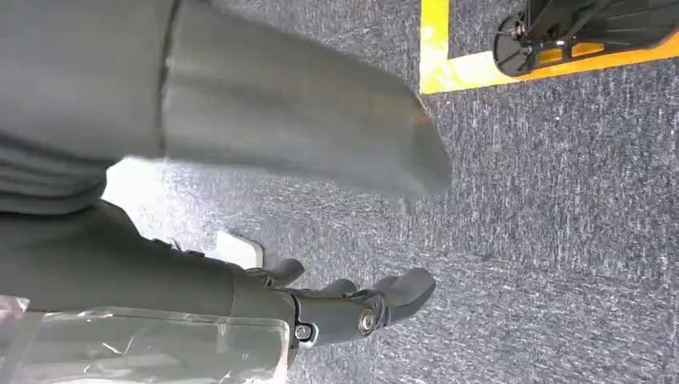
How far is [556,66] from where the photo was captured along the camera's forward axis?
1.588 feet

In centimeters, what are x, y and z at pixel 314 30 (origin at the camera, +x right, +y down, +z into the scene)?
(-6.0, -38.2, 80.4)

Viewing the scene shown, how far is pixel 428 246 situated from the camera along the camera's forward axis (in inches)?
25.39

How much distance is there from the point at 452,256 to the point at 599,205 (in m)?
0.233

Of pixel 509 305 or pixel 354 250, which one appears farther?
pixel 354 250

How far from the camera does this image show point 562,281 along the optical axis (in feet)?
1.640

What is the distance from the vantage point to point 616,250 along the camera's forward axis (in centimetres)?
45.4

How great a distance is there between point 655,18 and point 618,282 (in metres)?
0.328

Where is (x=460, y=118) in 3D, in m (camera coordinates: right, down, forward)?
(0.204, -0.130, 0.586)

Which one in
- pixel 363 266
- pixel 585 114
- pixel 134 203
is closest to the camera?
pixel 585 114

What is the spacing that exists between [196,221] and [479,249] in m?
1.049

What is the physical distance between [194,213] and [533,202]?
3.768 ft

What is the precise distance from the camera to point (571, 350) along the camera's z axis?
0.500 meters

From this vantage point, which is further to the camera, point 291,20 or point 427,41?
point 291,20

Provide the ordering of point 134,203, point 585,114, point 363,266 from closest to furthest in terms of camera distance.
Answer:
1. point 585,114
2. point 363,266
3. point 134,203

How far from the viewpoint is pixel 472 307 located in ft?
1.956

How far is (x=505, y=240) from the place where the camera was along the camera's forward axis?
55.1 centimetres

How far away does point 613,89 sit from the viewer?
44.4cm

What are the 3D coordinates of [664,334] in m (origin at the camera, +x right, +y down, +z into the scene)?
(0.406, 0.175, 0.431)

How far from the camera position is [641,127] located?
0.428 meters

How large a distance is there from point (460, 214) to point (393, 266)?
18.2 centimetres

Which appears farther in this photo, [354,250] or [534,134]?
[354,250]

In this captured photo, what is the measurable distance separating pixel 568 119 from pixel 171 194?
140.3 centimetres
